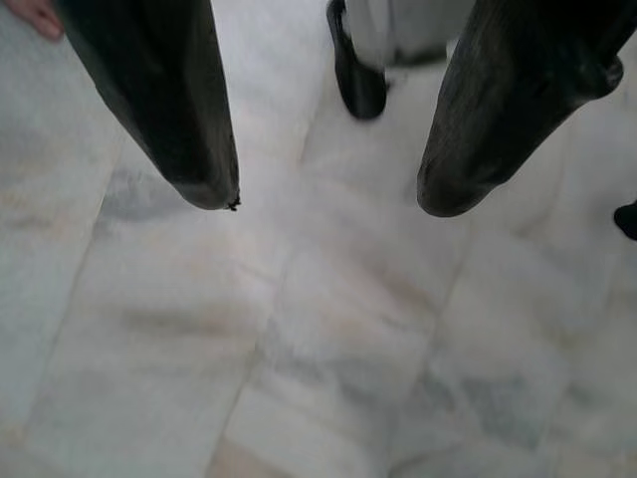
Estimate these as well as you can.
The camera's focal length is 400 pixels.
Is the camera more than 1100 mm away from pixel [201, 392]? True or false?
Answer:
false
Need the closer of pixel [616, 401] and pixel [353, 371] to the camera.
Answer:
pixel [353, 371]
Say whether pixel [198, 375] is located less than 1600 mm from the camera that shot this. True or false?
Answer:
true
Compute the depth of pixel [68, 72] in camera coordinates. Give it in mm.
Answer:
approx. 592 mm
